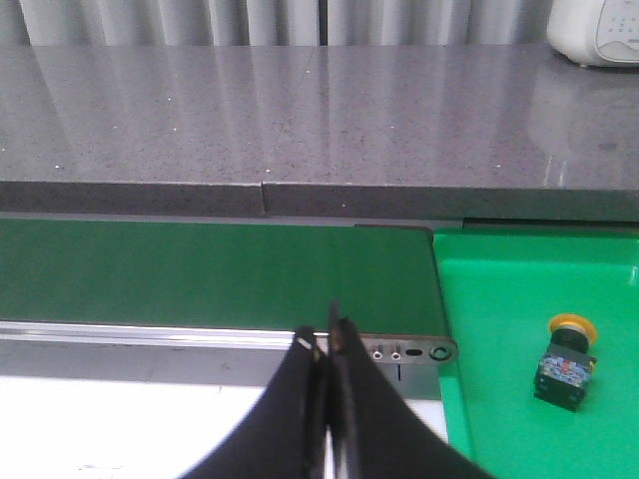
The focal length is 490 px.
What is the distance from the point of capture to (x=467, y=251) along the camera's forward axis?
556mm

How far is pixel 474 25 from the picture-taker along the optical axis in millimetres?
1021

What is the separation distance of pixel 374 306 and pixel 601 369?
207 mm

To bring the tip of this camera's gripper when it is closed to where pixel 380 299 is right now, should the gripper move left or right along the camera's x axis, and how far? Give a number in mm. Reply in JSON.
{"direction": "right", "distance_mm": 51}

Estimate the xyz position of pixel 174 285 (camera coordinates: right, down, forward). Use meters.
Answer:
(-0.125, 0.051, 0.433)

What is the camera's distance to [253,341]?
0.390 meters

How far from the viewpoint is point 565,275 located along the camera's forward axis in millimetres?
538

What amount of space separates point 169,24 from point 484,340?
3.182 feet

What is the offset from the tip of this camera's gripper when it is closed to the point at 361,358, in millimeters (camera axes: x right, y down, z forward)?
(6, -7, -23)

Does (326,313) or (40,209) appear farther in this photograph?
(40,209)

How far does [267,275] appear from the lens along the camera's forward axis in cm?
44.1

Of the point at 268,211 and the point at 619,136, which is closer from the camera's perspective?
the point at 268,211

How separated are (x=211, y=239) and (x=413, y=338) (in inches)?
8.86

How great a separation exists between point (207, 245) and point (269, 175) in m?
0.118

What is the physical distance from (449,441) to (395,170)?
29.7cm

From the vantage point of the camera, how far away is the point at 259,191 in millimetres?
539

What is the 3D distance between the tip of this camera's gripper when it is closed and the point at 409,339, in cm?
27.1

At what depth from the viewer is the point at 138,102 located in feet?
2.553

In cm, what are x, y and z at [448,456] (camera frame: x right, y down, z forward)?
(1.7, 3.0, 6.5)

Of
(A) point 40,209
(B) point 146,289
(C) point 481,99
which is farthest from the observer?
(C) point 481,99

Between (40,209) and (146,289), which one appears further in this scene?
(40,209)

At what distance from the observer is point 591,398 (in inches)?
15.88

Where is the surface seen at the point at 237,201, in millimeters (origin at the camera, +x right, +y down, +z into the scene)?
(-88, -30, 548)

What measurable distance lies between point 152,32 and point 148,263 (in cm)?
84.1

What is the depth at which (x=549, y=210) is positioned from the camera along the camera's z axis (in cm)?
52.1

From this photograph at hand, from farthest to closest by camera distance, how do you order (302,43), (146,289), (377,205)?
(302,43)
(377,205)
(146,289)

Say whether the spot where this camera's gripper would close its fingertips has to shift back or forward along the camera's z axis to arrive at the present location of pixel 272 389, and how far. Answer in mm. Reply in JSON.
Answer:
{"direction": "back", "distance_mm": 32}
